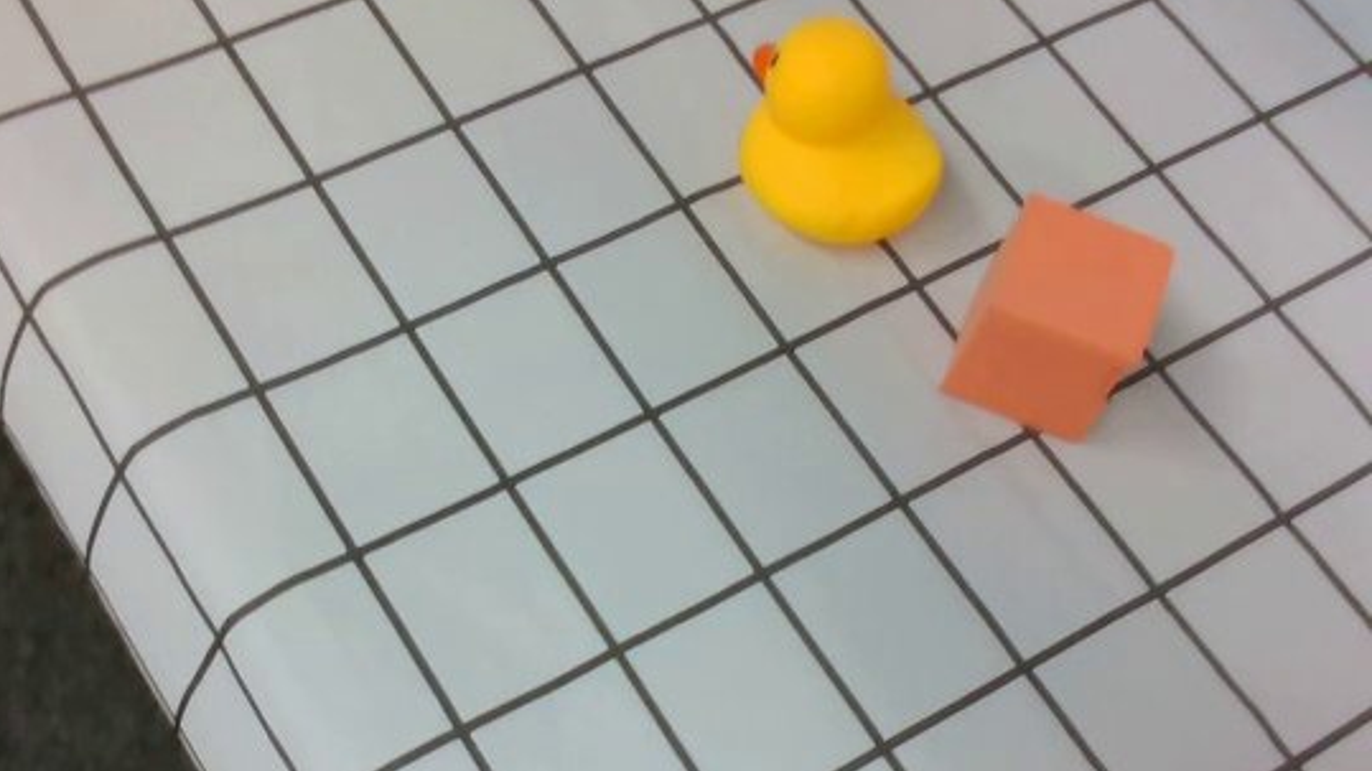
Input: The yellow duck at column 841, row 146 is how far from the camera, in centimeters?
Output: Roughly 37.9 centimeters from the viewpoint.
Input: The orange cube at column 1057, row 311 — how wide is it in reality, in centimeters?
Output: Something like 3.9 centimeters.
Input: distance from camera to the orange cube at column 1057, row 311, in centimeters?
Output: Approximately 35.1 centimeters.
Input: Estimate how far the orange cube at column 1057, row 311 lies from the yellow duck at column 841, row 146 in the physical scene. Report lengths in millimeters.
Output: I'd say 69 millimeters.
